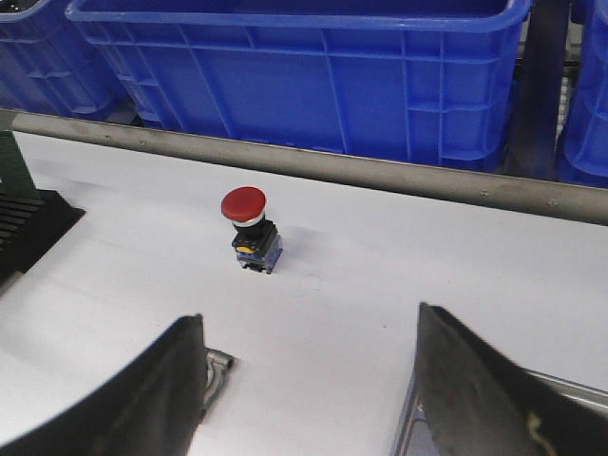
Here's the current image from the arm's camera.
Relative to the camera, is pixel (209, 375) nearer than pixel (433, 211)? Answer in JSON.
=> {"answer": true}
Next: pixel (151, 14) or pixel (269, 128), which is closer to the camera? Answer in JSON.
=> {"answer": "pixel (151, 14)"}
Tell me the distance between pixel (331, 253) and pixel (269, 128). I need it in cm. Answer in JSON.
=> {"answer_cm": 15.7}
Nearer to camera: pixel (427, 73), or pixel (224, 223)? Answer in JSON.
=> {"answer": "pixel (427, 73)"}
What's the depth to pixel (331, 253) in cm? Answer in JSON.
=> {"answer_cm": 43.0}
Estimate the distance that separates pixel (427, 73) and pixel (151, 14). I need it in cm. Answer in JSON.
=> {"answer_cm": 25.1}
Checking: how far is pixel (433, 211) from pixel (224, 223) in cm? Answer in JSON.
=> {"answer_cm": 20.8}
